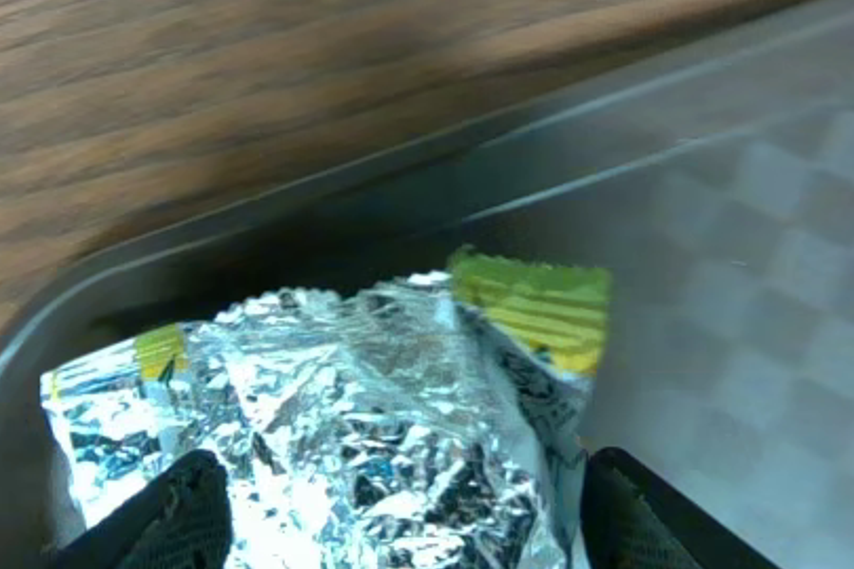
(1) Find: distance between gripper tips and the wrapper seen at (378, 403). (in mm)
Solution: Approx. 14 millimetres
